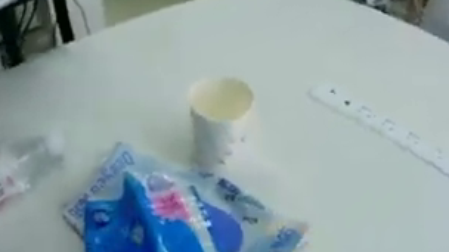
Would a coin placed midway between the paper cup and the white power strip be on the right of the white power strip in the photo? Answer in JSON. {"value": "no"}
Turning the photo upside down by flipping it top to bottom, on which side would the white power strip appear, left or right? Answer in JSON. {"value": "right"}
